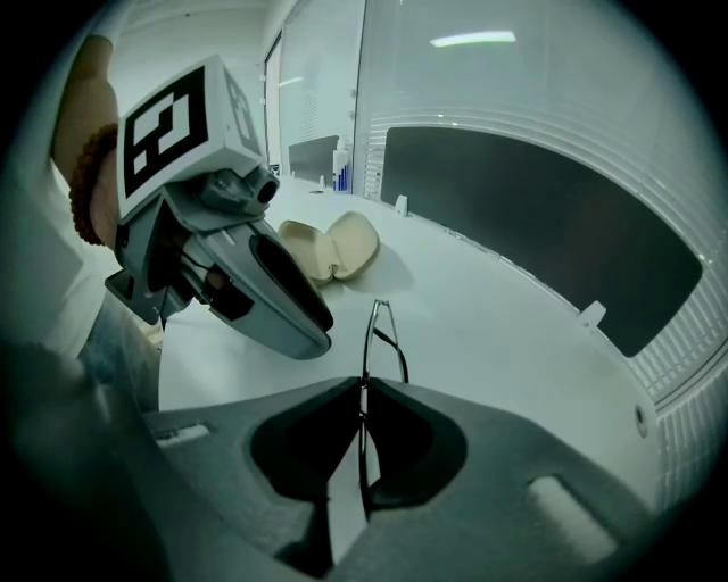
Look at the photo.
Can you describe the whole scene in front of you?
A pair of glasses is held in the gripper jaws at the bottom of the view, above a white table. An open beige case sits on the table, and on the left a person's arm is next to another gripper with a black-and-white marker on it. Behind the table are a dark panel and a glass partition.
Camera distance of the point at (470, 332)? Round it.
I'd estimate 18 cm.
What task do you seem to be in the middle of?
Putting glasses into their case
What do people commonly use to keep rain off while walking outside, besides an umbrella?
A raincoat
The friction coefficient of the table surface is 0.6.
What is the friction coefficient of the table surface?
The table surface has a friction coefficient of 0.6.
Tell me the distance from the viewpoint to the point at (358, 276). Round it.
Roughly 25 cm from the viewpoint.
